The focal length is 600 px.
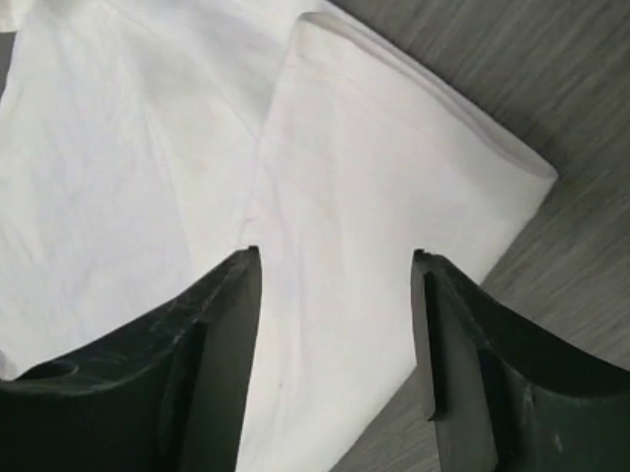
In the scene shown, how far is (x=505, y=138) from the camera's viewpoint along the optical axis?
20.9 cm

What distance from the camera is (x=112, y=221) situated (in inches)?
16.63

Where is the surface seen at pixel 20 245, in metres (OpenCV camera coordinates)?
(-0.264, 0.008, 0.555)

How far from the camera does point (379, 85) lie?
0.757ft

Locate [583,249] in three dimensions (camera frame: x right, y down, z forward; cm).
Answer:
(9.2, 0.4, 20.2)

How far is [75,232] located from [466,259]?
0.34 metres

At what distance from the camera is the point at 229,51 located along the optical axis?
280 millimetres

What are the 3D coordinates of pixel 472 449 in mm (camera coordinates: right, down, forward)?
(22, 30, 85)

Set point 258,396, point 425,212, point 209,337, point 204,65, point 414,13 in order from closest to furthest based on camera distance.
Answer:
point 209,337, point 414,13, point 425,212, point 204,65, point 258,396

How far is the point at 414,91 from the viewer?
22.2 centimetres

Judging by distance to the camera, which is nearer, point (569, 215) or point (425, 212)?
point (569, 215)

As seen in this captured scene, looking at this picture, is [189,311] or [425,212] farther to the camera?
[425,212]

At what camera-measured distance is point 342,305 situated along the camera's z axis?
29.0 cm

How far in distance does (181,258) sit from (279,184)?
4.43 inches

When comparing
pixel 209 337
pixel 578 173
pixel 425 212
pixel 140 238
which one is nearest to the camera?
pixel 209 337

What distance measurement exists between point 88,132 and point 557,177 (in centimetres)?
32.0

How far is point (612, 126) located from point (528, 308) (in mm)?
76

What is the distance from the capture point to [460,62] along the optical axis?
210 millimetres

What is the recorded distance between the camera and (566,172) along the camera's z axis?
197 mm

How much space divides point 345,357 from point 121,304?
21.7 cm

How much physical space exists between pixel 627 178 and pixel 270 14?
162 millimetres

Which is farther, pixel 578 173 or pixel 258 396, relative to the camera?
pixel 258 396

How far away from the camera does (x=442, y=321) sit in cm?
11.1
